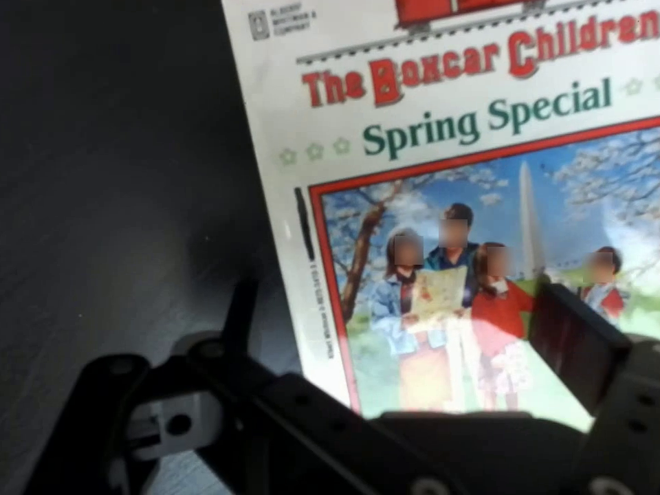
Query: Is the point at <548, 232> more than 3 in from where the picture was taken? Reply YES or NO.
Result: YES
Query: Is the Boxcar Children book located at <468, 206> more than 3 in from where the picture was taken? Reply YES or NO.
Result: YES
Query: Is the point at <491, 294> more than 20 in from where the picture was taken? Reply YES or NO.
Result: NO
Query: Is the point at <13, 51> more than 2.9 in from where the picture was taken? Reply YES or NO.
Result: YES
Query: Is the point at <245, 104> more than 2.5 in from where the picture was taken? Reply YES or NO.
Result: YES
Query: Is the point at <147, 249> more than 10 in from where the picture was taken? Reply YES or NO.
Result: NO
